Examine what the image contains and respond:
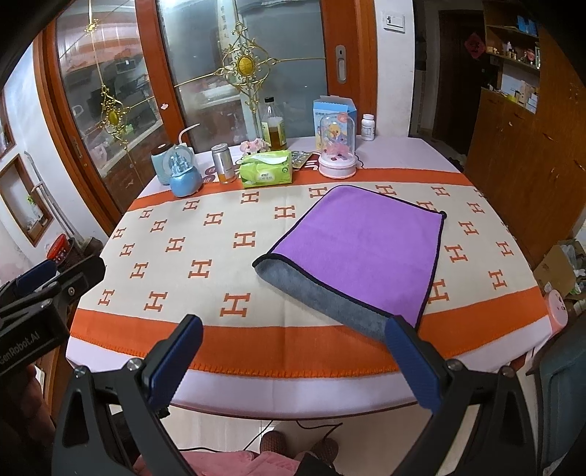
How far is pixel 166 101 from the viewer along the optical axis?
2.128 ft

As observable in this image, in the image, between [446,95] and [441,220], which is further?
[446,95]

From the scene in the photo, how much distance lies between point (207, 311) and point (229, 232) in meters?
0.190

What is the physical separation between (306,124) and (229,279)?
2.452ft

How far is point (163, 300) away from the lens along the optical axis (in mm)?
376

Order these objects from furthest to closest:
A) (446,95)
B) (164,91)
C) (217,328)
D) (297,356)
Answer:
(446,95) > (164,91) > (217,328) > (297,356)

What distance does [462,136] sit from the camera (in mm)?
2033

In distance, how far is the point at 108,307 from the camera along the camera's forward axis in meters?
0.369

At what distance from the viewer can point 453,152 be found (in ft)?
7.447

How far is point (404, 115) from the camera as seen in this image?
72.6 cm

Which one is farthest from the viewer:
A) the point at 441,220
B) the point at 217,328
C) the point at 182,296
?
the point at 441,220

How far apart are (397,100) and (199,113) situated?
0.815 m

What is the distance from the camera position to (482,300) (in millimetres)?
301

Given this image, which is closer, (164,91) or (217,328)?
(217,328)

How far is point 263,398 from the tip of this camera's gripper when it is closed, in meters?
0.214

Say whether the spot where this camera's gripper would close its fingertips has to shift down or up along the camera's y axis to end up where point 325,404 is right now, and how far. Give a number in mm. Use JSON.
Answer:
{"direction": "down", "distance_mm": 167}

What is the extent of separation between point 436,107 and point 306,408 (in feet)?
12.334

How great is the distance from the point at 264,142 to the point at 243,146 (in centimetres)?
6.8

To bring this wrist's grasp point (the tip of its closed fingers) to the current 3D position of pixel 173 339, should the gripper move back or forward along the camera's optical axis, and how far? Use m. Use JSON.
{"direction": "back", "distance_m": 0.046}

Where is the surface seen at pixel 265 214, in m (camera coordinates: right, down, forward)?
(-0.065, -0.087, 0.507)

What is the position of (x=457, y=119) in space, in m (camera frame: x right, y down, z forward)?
(2.191, -1.769, 1.988)

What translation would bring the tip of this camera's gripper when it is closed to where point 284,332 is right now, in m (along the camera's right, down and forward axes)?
(-0.015, 0.084, 0.194)

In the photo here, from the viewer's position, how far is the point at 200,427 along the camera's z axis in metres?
0.769

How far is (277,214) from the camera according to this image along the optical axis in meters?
0.501

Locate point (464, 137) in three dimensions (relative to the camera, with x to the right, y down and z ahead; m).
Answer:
(2.225, -1.492, 2.005)

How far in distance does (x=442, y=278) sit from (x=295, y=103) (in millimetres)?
808

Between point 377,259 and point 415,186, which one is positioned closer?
point 377,259
